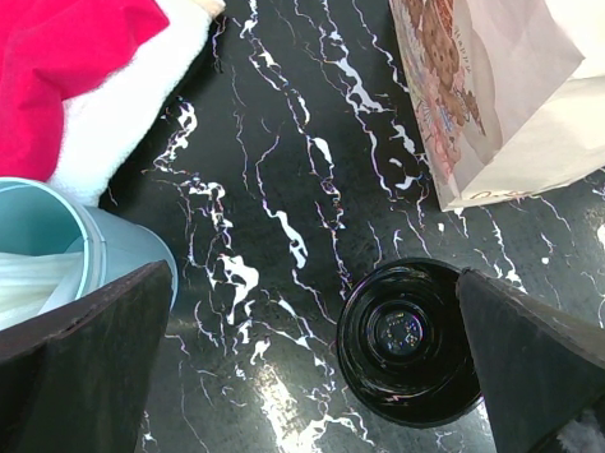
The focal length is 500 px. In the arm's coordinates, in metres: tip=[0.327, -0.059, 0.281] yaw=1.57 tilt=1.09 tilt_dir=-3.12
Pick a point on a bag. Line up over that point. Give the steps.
Bag: at (564, 31)
Spot straight below the gripper: (330, 312)
Offset right in the image ~ 0.083 m
Offset up in the image ~ 0.086 m
Image right, in the arm's axes = (cos(yaw), sin(yaw)) = (cos(1.57), sin(1.57)) = (0.001, 1.000)
Image up, in the arm's axes = (-sin(yaw), cos(yaw)) = (-1.000, 0.001)
Move = offset right * image right + offset up * image up = 0.083 * (0.001, 1.000) + 0.086 * (-1.000, 0.001) = (-0.086, 0.083) m
Target = tip + move = (0.327, -0.059) + (-0.086, 0.083) = (0.241, 0.024) m
Length of the move = sqrt((-0.086)**2 + 0.083**2) = 0.120 m
Lined up before the move (within 0.02 m)? 0.120 >= 0.02, so no
